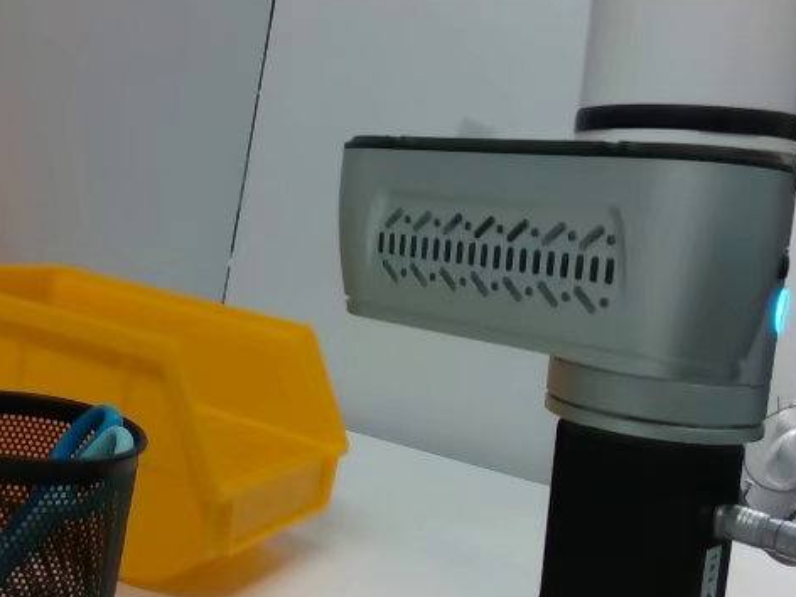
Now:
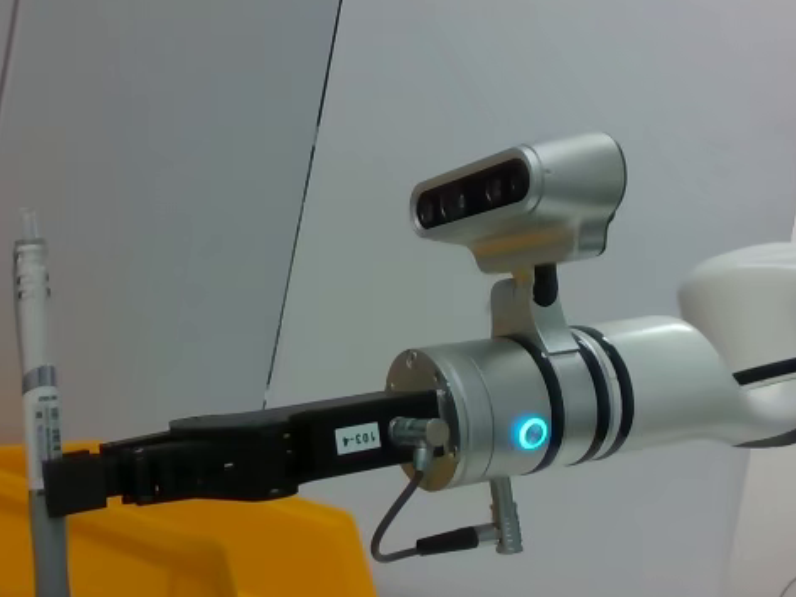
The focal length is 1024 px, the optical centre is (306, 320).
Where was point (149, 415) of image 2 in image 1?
[111, 246]
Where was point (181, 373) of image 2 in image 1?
[143, 204]
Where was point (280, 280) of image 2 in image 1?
[246, 113]
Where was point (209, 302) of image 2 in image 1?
[171, 132]
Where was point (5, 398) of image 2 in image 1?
out of view
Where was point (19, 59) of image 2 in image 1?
out of view
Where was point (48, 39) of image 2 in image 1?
out of view
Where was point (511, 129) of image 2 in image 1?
out of view
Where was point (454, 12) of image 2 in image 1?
out of view
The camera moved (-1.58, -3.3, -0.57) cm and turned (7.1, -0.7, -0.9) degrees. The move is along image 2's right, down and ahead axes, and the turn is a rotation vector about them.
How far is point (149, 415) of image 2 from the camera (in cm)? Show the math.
Match in image 1: (111, 246)
Lens distortion: small
Without the rotation = (111, 246) rotated by (-7.1, 0.7, 0.9) degrees = (124, 370)
Parallax in y = 370 - 415 = -45 px
Pixels from centre = 370 - 320 = 50 px
Depth = (focal length * move down - pixels from centre * move ahead) / parallax = (1024 * (-3.3) - 50 * (-0.57)) / (-45) = (-3379.2 - (-28.5)) / (-45) = -3350.7 / (-45) = 74.5 cm
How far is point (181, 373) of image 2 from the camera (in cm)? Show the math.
Match in image 1: (143, 204)
Lens distortion: small
Without the rotation = (143, 204) rotated by (-7.1, 0.7, 0.9) degrees = (158, 329)
Parallax in y = 329 - 373 = -44 px
Pixels from centre = 329 - 320 = 9 px
Depth = (focal length * move down - pixels from centre * move ahead) / parallax = (1024 * (-3.3) - 9 * (-0.57)) / (-44) = (-3379.2 - (-5.13)) / (-44) = -3374.07 / (-44) = 76.7 cm
